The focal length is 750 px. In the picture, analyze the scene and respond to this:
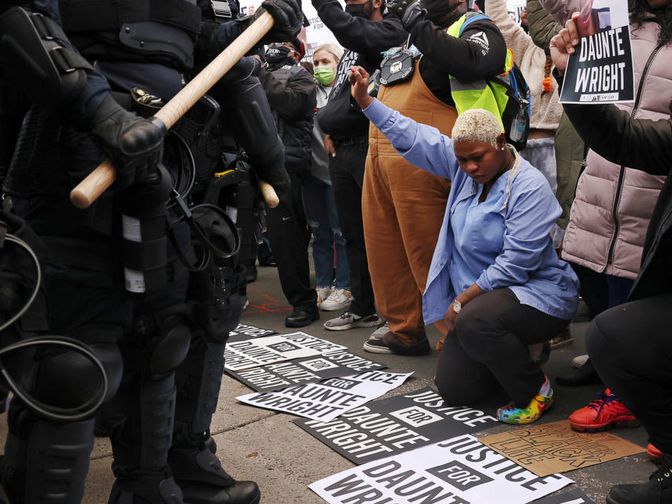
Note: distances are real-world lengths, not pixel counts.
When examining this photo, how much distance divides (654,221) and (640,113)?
2.31 feet

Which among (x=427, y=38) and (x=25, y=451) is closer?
(x=25, y=451)

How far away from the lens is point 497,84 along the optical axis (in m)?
3.77

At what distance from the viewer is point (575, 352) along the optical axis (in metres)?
4.11

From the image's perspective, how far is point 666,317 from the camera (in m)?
2.37

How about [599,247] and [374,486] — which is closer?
[374,486]

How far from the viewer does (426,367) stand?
4006 millimetres

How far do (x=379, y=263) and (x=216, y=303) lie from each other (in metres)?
2.00

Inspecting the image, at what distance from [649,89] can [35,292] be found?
2.46 m

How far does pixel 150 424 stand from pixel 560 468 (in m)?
1.47

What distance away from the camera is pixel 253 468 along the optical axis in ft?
9.35

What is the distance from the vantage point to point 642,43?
3.02 m

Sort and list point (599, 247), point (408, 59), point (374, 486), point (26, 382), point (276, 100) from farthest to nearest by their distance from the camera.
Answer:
point (276, 100) > point (408, 59) > point (599, 247) > point (374, 486) > point (26, 382)

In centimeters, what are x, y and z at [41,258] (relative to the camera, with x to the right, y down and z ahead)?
(-66, 1, 167)

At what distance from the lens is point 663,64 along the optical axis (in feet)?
9.62

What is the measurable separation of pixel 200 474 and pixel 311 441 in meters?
0.66

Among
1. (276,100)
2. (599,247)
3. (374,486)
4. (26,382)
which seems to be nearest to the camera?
(26,382)

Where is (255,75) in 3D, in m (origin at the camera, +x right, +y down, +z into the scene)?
(-0.28, -0.60, 2.56)

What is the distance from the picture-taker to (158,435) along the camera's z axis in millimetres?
2133

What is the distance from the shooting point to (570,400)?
3404mm

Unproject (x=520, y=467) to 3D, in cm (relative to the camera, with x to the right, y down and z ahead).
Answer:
(67, 78, 270)

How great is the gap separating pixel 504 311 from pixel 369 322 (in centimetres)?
187
